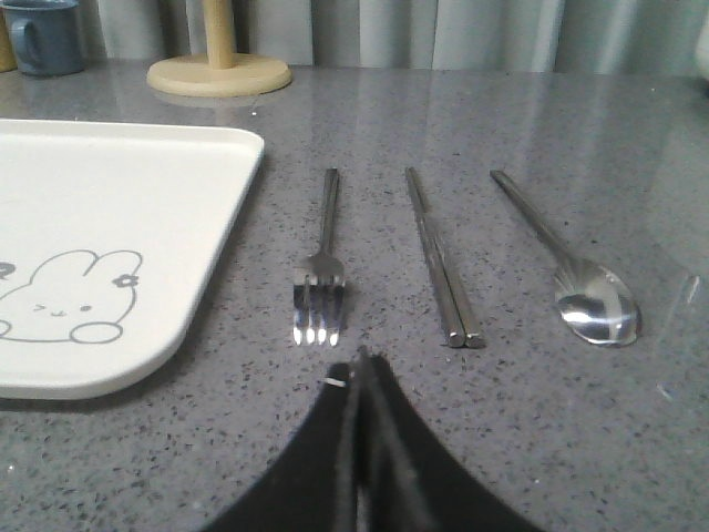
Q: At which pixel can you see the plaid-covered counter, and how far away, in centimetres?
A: not in frame
Q: Where in the image do you see a fork, and how far from the camera (in centimetres)?
A: 322,267, 26.0 cm
Q: Give the depth of the spot at 207,442 relative to the camera.
A: approx. 18.2 cm
